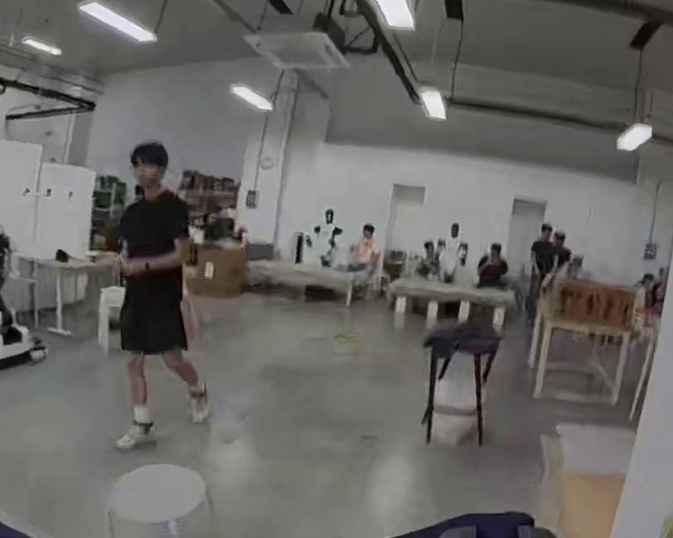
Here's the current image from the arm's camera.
[request] which is deeper pixel <440, 389> or pixel <284, 93>
[reply] pixel <284, 93>
[request] what is distance of pixel <242, 140> to the camera
I need it in m. Just the number.
[reply] 7.90
[request] camera to pixel <599, 417> distance pls
I need it in m. Just the number.
[reply] 3.12
[request] Which of pixel <537, 447> or pixel <271, 252> is the shorter distance from the camera?
[reply] pixel <537, 447>
[request] What depth would a depth sensor at the camera report for pixel <476, 123>? I need it in m. Just the number.
[reply] 6.95
